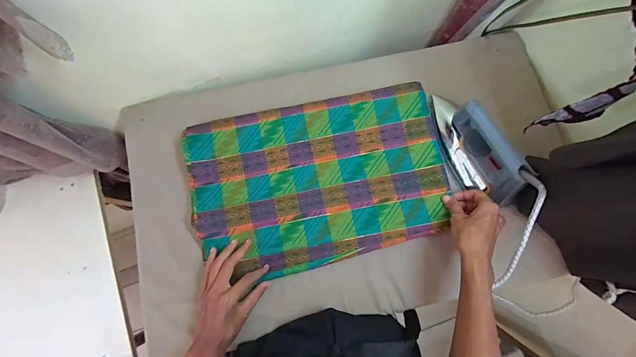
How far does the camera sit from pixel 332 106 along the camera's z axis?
58.2 centimetres

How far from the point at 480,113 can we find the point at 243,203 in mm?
413

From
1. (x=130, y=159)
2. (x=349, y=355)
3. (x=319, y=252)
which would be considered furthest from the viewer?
(x=130, y=159)

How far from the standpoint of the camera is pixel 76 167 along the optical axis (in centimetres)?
71.4

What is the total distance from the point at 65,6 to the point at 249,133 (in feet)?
0.969

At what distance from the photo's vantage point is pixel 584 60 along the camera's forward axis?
61.3 cm

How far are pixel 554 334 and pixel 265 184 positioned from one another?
915mm

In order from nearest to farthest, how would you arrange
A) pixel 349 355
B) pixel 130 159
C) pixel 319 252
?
pixel 349 355
pixel 319 252
pixel 130 159

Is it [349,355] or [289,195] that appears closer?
[349,355]

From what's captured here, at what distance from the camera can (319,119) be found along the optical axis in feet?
1.901

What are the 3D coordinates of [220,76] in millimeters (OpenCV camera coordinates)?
(-192, -202, 625)

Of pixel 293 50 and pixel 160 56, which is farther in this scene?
pixel 293 50

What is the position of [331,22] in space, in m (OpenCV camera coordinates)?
(0.024, -0.286, 0.580)

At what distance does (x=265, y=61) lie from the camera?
626mm

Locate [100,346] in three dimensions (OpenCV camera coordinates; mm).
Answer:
(-599, 461, 871)

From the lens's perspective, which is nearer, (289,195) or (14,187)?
(289,195)

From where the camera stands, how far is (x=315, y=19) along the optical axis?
561mm

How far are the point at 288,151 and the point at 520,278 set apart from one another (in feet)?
1.652

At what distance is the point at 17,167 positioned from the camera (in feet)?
2.093

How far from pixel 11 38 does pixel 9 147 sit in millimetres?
209

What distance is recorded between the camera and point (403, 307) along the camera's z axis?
53.2 cm

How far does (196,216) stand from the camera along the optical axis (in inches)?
21.03

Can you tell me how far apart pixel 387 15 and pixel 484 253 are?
48.8 centimetres
